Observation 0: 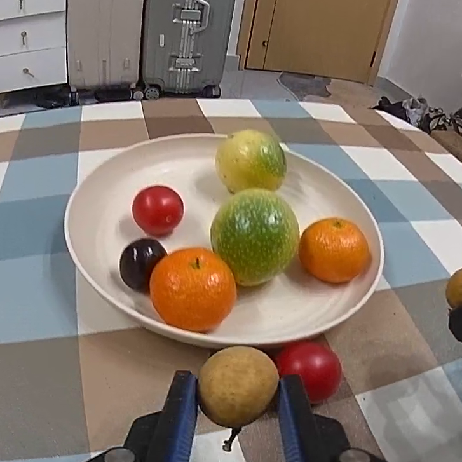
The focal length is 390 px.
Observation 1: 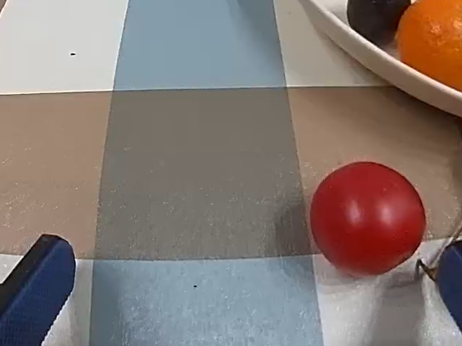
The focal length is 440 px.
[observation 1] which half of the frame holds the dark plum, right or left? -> right
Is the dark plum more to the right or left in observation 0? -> left
